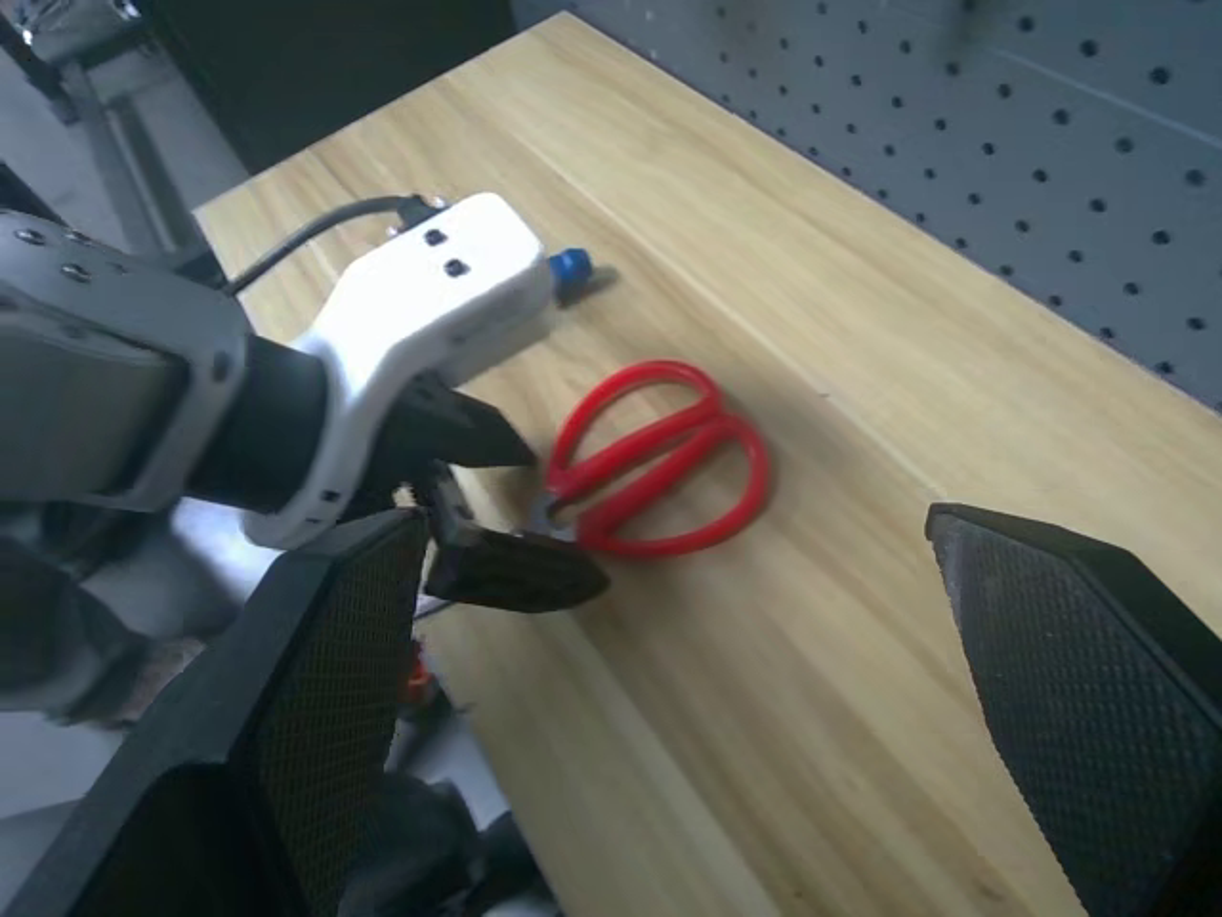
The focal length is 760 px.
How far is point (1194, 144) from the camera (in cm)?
22.0
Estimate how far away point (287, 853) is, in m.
0.063
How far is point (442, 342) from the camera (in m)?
0.193
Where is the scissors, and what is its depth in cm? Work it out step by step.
Position in the image: (694, 430)
Edge pixels: (560, 431), (767, 500)
Size in the image = √((767 − 560)² + (500 − 431)²) = 218 px
Real size ≈ 9.2 cm
Depth = focal length × real size / size in the image = 760 × 9.2 / 218 = 32.1 cm
